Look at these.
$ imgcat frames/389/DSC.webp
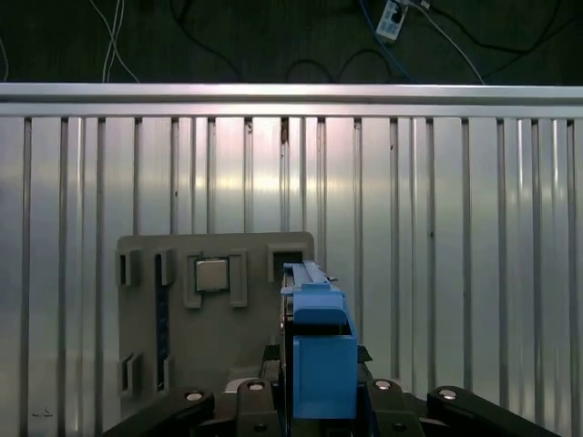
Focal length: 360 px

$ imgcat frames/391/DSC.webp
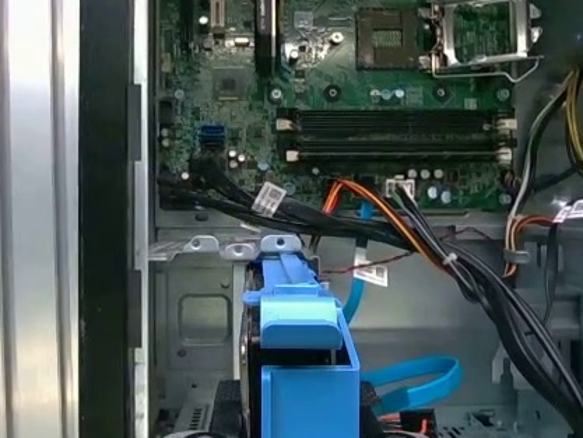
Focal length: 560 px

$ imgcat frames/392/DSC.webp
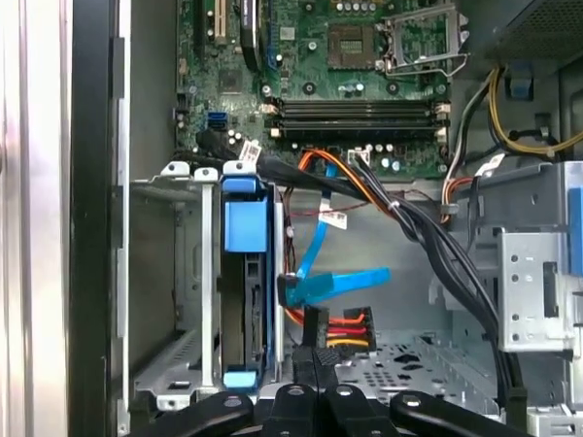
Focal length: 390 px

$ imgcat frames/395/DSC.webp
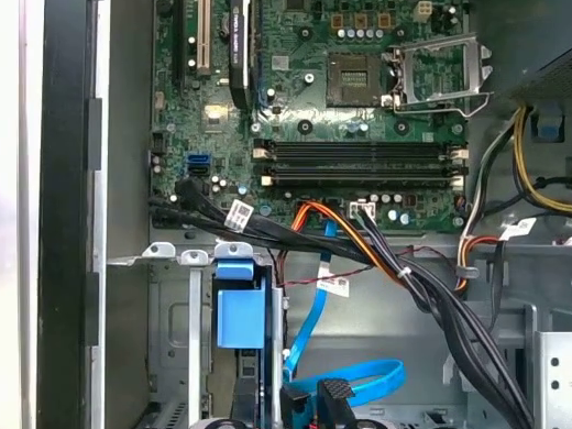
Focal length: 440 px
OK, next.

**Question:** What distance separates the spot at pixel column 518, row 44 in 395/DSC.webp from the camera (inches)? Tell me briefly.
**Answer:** 11.5 inches.

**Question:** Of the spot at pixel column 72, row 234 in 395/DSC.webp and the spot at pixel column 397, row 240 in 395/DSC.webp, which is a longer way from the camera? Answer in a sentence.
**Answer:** It would be the spot at pixel column 397, row 240 in 395/DSC.webp.

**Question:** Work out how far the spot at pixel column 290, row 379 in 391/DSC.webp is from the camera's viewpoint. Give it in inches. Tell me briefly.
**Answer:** Close to 4.5 inches.

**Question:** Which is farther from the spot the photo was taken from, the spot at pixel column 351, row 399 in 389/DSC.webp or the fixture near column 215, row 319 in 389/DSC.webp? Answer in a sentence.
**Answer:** The fixture near column 215, row 319 in 389/DSC.webp is the farther one.

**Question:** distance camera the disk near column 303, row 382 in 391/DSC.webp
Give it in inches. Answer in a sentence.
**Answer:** It's roughly 4.5 inches from the lens.

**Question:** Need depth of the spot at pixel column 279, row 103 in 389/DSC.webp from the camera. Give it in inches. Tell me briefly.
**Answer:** About 15.6 inches.

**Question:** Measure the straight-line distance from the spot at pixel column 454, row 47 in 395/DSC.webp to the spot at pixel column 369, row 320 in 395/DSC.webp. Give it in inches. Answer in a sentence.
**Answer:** The distance is about 8.9 inches.

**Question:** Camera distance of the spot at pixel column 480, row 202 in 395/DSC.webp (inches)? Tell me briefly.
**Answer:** Approximately 13.4 inches.

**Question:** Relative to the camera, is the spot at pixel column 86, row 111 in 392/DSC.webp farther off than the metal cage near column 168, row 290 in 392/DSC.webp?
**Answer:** no

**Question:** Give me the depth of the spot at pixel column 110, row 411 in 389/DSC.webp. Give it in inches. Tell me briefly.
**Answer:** 15.1 inches or so.

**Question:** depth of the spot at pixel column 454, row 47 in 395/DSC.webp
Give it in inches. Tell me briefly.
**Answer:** 13.8 inches, roughly.

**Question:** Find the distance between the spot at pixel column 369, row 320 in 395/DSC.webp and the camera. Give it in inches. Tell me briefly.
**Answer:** Approximately 14.0 inches.

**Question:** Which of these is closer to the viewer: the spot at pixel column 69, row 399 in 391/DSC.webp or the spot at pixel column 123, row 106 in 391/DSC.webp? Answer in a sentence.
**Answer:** The spot at pixel column 123, row 106 in 391/DSC.webp is nearer.

